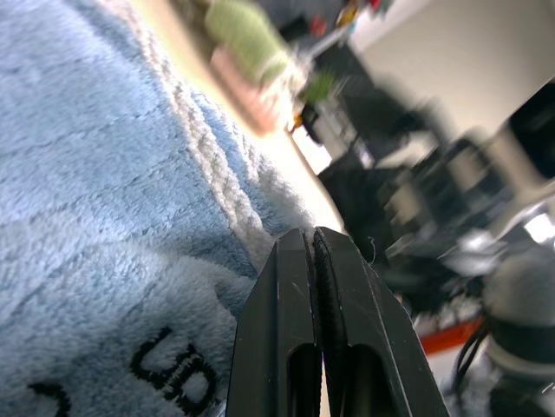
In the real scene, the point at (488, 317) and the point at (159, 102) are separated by 12 inches, point to point.
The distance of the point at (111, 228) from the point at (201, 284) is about 1 inch.
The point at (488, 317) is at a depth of 11 inches.
